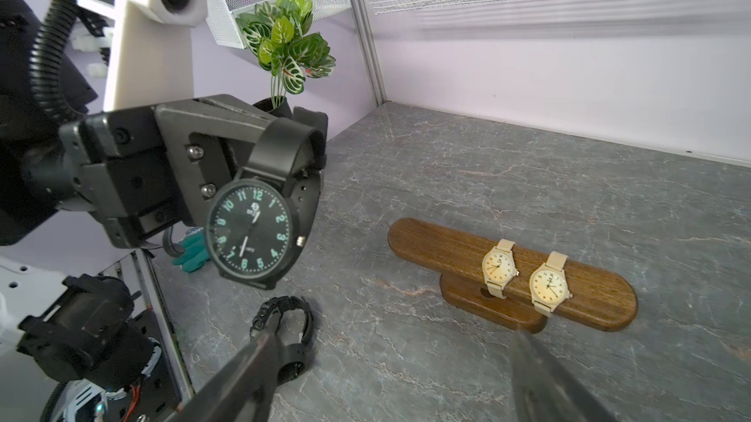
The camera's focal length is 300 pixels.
**Under the rule 'ignore the chunky watch at (498,263) unless it is the nearer of it and the black watch at (260,217) to the lens', is the chunky watch at (498,263) ignored?**
yes

**If the chunky watch at (498,263) were packed so it is in the same image column as the black watch at (260,217), would that mean pushing it right?**
no

**If a second camera were placed far out along the first camera's view direction, facing back at it, which object would it see as more distant, the black watch at (260,217) or the chunky watch at (498,263)?**
the black watch

**To get the chunky watch at (498,263) centred in the shot as soon as possible, should the camera turn left or right?**
right

**Which side, left or right, should the arm veer to deliberately nudge the black watch at (260,217)?**
left

